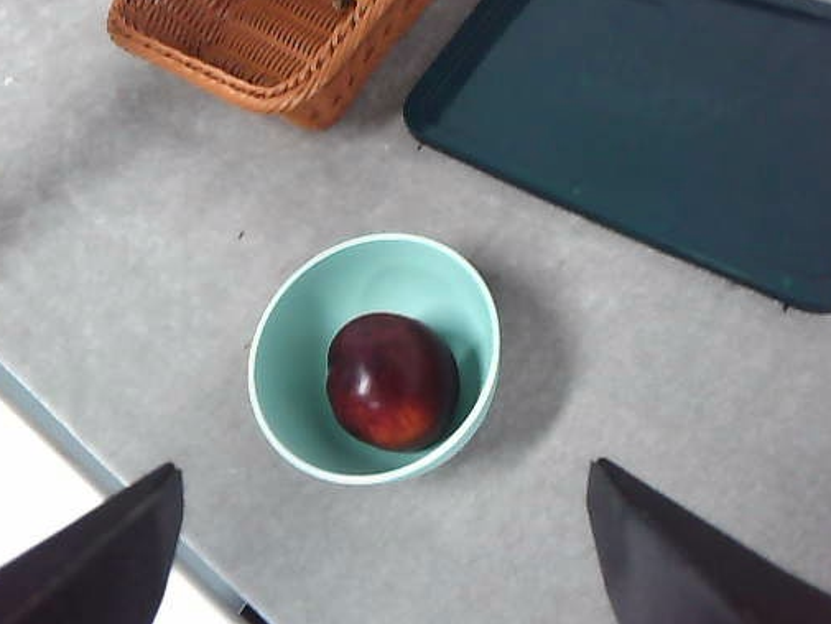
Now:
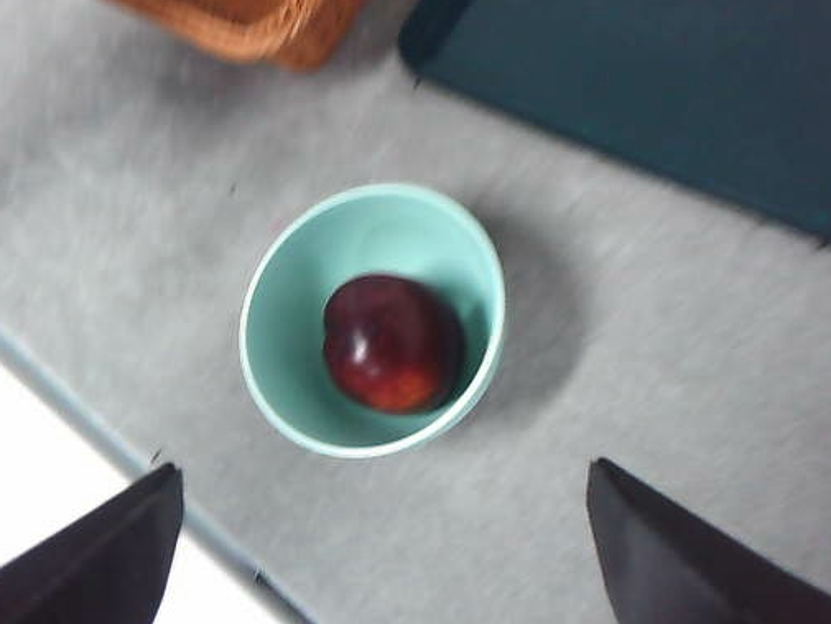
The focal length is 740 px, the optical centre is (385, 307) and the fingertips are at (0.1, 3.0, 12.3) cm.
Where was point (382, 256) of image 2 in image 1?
[386, 298]
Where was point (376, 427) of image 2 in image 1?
[373, 459]
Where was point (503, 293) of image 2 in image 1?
[498, 336]
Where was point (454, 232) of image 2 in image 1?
[454, 278]
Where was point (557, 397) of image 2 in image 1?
[543, 439]
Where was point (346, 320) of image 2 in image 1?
[351, 355]
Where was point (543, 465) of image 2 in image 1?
[529, 503]
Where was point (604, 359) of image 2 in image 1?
[588, 404]
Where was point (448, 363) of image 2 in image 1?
[444, 401]
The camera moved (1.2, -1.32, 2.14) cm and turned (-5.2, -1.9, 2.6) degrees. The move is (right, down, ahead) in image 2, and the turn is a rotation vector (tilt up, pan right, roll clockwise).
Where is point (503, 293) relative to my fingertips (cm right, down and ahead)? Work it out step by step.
Same point in image 1: (498, 336)
Lens distortion: small
With the camera's turn undone = (498, 336) rotated by (5.2, 1.9, -2.6) degrees = (523, 263)
Disparity in y = 263 - 293 = -30 px
Pixels from centre = 263 - 307 = -44 px
Depth = (focal length * move down - pixels from centre * move ahead) / disparity = (740 * (-1.32) - (-44) * 2.14) / (-30) = (-976.8 - (-94.16)) / (-30) = -882.64 / (-30) = 29.4 cm
Right of the camera = (x - centre x) * depth / focal length = (503 - 385) * 29.4 / 740 = 4.7 cm
Down from the camera = (y - centre y) * depth / focal length = (293 - 307) * 29.4 / 740 = -0.6 cm
Offset = (right, down, depth) - fingertips = (4.7, -0.6, 29.4) - (0.1, 3.0, 12.3) = (4.6, -3.6, 17.1) cm
Between the fingers? no
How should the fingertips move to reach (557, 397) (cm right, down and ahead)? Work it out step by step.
Same point in image 1: (543, 439)
Lens distortion: small
With the camera's turn undone = (543, 439) rotated by (5.2, 1.9, -2.6) degrees = (571, 364)
Disparity in y = 364 - 397 = -33 px
Pixels from centre = 364 - 307 = 57 px
Depth = (focal length * move down - pixels from centre * move ahead) / disparity = (740 * (-1.32) - 57 * 2.14) / (-33) = (-976.8 - 121.98) / (-33) = -1098.78 / (-33) = 33.3 cm
Right of the camera = (x - centre x) * depth / focal length = (557 - 385) * 33.3 / 740 = 7.7 cm
Down from the camera = (y - centre y) * depth / focal length = (397 - 307) * 33.3 / 740 = 4.0 cm
Offset = (right, down, depth) - fingertips = (7.7, 4.0, 33.3) - (0.1, 3.0, 12.3) = (7.6, 1.0, 21.0) cm
Between the fingers? no
